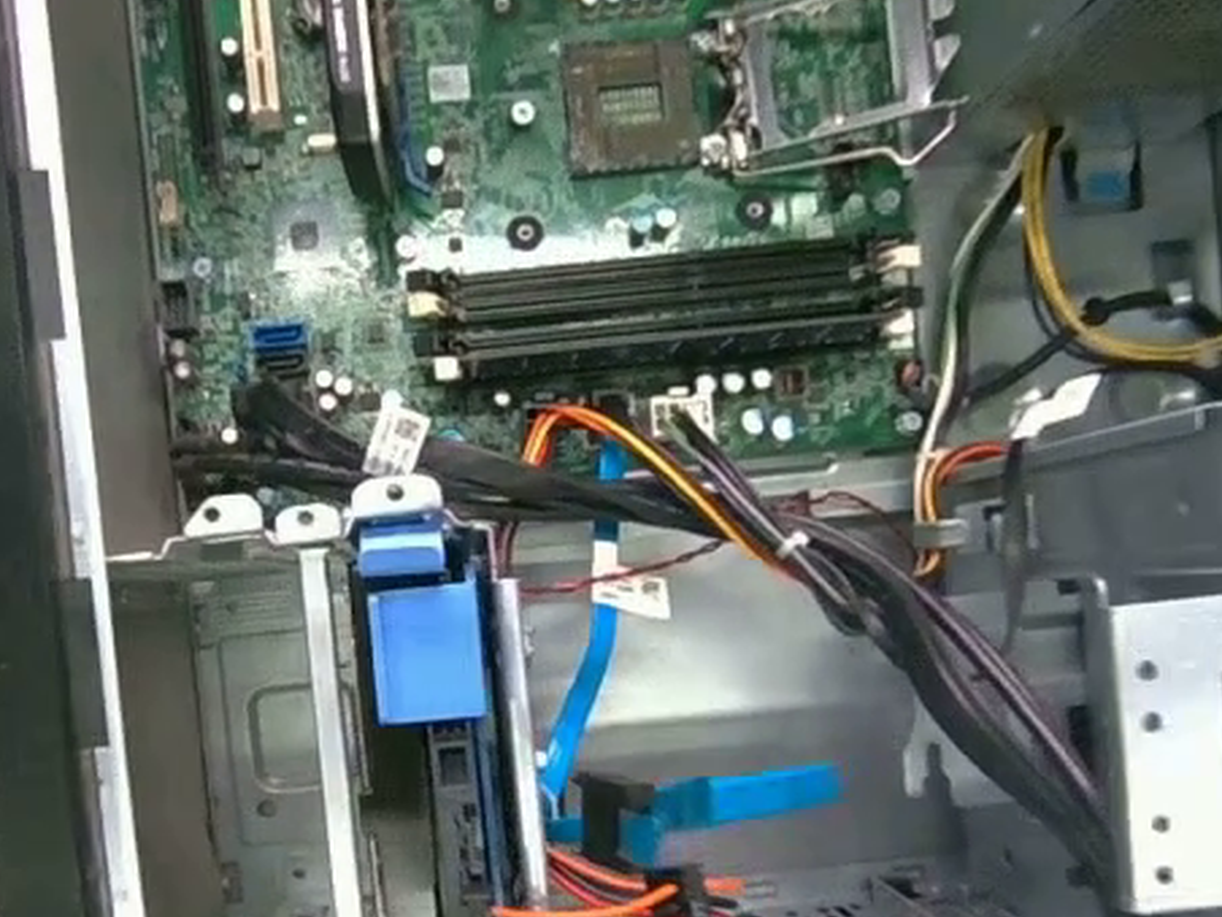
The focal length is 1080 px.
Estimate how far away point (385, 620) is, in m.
0.209
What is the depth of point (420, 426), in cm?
27.6
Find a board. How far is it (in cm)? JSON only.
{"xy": [271, 236], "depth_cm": 34.7}
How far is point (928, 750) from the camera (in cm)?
30.8
